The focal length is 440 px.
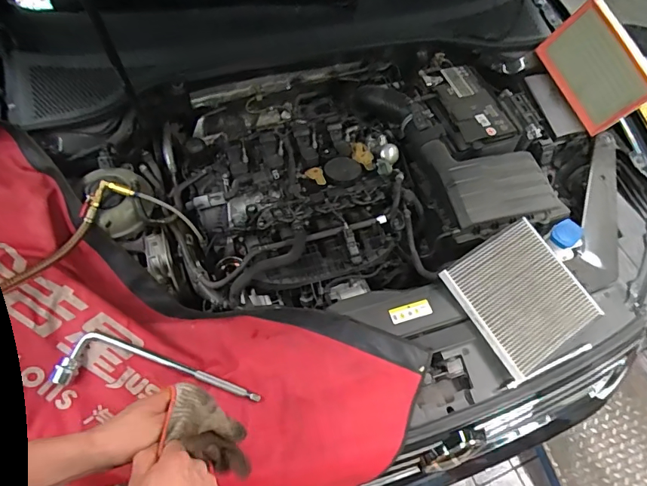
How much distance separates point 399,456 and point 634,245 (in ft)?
2.453

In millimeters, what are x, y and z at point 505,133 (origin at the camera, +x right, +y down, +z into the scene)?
(454, -272, 1100)

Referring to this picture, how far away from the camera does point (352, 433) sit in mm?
778

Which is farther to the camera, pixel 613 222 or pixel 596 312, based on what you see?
pixel 613 222

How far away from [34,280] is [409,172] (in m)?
0.814

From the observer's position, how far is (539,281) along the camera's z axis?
2.977ft

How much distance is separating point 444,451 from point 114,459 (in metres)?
0.594

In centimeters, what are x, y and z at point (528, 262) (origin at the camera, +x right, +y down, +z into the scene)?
(42.7, 4.2, 91.8)

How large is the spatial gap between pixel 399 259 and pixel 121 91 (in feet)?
2.249

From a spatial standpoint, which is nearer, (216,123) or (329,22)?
(329,22)

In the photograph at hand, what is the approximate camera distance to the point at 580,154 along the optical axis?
1.204m

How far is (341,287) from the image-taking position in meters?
0.960

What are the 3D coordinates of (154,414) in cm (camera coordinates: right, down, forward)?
(-19.8, 20.0, 51.5)

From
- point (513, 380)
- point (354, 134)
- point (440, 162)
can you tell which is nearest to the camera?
point (513, 380)

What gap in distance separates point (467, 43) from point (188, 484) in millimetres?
1149

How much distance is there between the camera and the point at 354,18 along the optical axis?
1.079 metres

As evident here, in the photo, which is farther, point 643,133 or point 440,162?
point 643,133

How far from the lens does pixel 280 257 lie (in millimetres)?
898

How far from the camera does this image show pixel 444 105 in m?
1.113

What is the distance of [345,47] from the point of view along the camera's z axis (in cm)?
105.3

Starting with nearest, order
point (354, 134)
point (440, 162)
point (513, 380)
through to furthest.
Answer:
point (513, 380) < point (440, 162) < point (354, 134)

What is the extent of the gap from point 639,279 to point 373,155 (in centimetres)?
67.0

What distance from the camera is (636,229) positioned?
1059 millimetres
